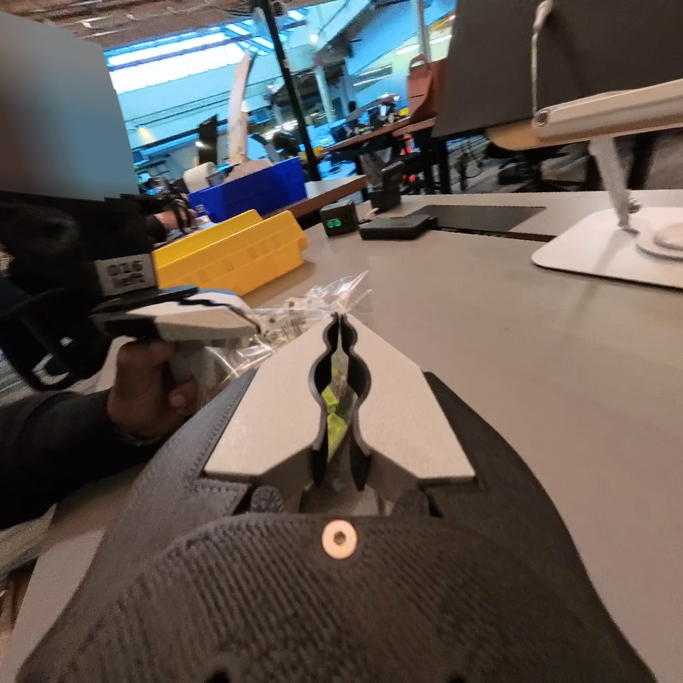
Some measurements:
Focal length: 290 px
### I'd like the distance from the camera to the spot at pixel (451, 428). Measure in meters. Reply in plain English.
The distance between the lens and the spot at pixel (451, 428) is 0.075 m.

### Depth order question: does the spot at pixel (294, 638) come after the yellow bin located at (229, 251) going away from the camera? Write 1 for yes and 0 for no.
0

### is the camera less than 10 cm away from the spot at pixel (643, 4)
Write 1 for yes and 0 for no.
0

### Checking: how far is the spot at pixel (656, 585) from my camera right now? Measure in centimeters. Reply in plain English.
The depth of the spot at pixel (656, 585) is 11.6 cm.

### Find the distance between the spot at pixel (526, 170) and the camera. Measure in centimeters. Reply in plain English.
The range from the camera to the spot at pixel (526, 170) is 155.3 cm.

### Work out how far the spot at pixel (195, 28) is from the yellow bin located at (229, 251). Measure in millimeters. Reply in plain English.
The vector from the spot at pixel (195, 28) to the yellow bin located at (229, 251) has a length of 6681 mm.

